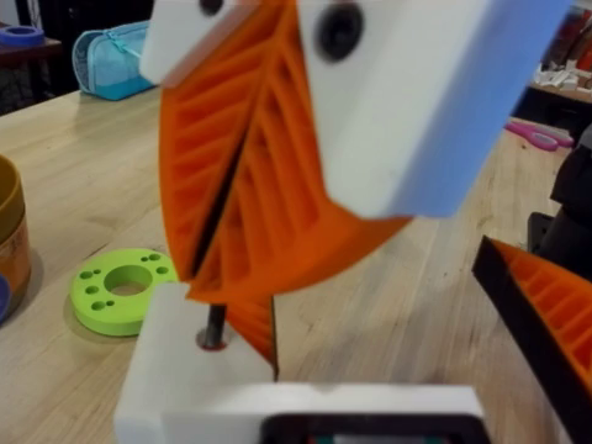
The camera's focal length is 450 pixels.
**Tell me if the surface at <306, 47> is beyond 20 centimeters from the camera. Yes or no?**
no

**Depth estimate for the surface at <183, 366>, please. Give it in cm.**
11.6 centimeters

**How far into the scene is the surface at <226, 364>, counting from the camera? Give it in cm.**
11.8 centimeters

